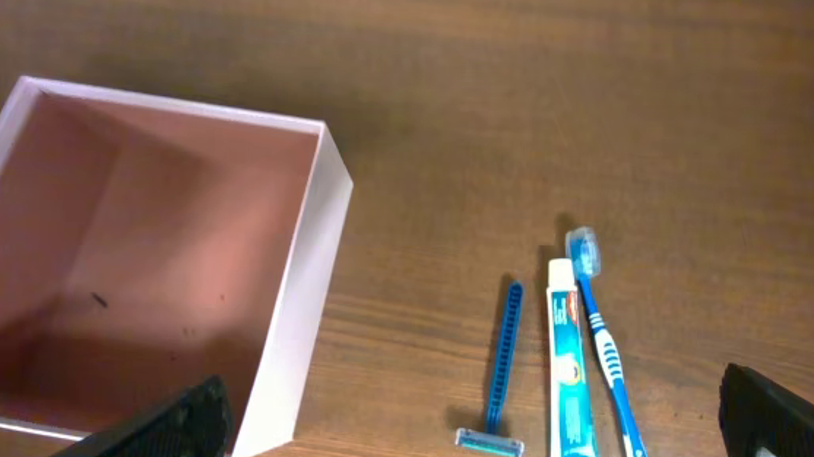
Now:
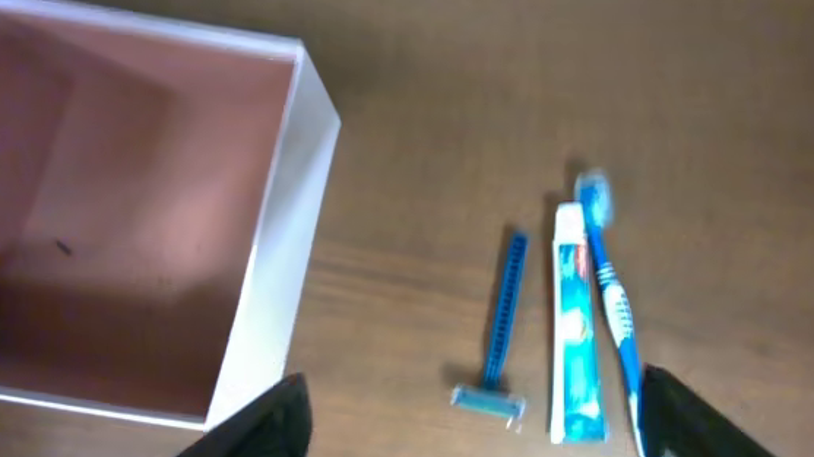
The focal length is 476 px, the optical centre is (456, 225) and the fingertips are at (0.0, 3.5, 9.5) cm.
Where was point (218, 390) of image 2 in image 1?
[241, 431]
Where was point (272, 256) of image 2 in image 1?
[293, 305]
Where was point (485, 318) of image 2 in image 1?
[485, 363]
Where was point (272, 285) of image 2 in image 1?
[292, 332]
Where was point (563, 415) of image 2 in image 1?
[561, 455]
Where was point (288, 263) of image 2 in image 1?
[305, 314]
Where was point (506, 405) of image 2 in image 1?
[507, 445]
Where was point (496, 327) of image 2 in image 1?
[496, 372]
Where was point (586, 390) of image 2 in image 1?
[582, 431]
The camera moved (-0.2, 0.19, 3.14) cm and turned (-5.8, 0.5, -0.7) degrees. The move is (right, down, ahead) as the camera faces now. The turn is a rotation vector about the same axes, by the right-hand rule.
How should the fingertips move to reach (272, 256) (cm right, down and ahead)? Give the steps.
Same point in image 1: (293, 305)
Lens distortion: small
Corrected for the turn = (293, 305) rotated by (5.8, -0.5, 0.7) degrees = (290, 254)
Disparity in x = 290 − 272 = 18 px
Pixels from centre = 290 − 456 = -166 px
Depth = (focal length × move right − pixels from centre × move ahead) ÷ disparity = (476 × (-0.2) − (-166) × 3.14) ÷ 18 = (-95.2 − (-521.24)) ÷ 18 = 426.04 ÷ 18 = 23.7 cm
Right of the camera = (x − centre x) × depth ÷ focal length = (272 − 456) × 23.7 ÷ 476 = -9.2 cm
Down from the camera = (y − centre y) × depth ÷ focal length = (256 − 225) × 23.7 ÷ 476 = 1.5 cm
From the fingertips = (right, down, depth) − fingertips = (-9.2, 1.5, 23.7) − (0.0, 3.5, 9.5) = (-9.2, -2.0, 14.2) cm
Would closing now pinch that exact spot? no
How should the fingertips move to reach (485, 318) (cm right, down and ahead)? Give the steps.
Same point in image 1: (485, 363)
Lens distortion: small
Corrected for the turn = (485, 363) rotated by (5.8, -0.5, 0.7) degrees = (479, 312)
Disparity in x = 479 − 485 = -6 px, too small to triangulate
Depth by eye ≈ 31.1 cm
Right of the camera = (x − centre x) × depth ÷ focal length = (485 − 456) × 31.1 ÷ 476 = 1.9 cm
Down from the camera = (y − centre y) × depth ÷ focal length = (318 − 225) × 31.1 ÷ 476 = 6.1 cm
From the fingertips = (right, down, depth) − fingertips = (1.9, 6.1, 31.1) − (0.0, 3.5, 9.5) = (1.9, 2.6, 21.6) cm
Would closing now pinch that exact spot? no
